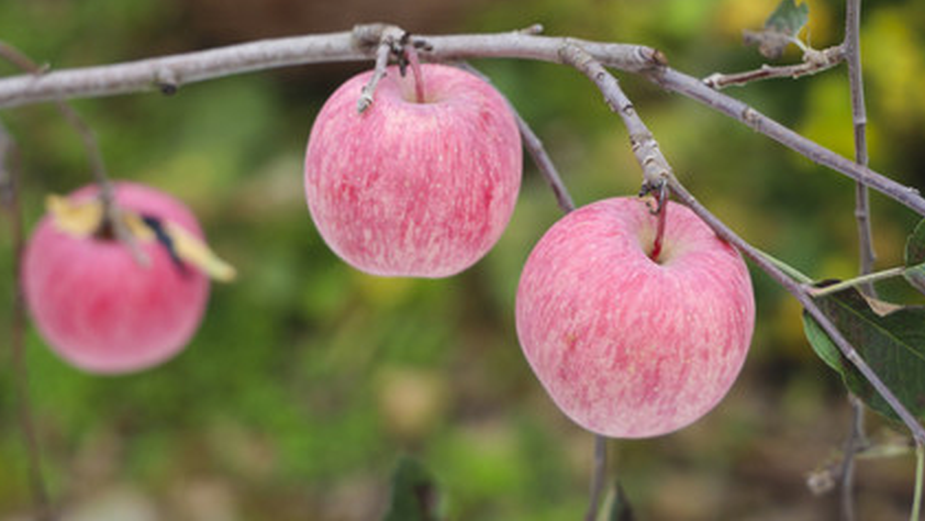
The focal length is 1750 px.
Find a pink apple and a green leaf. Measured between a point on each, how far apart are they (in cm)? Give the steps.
Pink apple: pixel (633, 317), depth ≈ 58.0 cm
Green leaf: pixel (904, 357), depth ≈ 58.4 cm
Gap in the image plane ≈ 9.1 cm
Depth gap = 58.4 − 58.0 = 0.4 cm
Total distance = √(gap in the image plane² + depth gap²) = √(9.1² + 0.4²) = 9.1 cm
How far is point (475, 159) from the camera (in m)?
0.61
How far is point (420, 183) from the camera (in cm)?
60.7
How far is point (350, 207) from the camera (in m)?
0.61
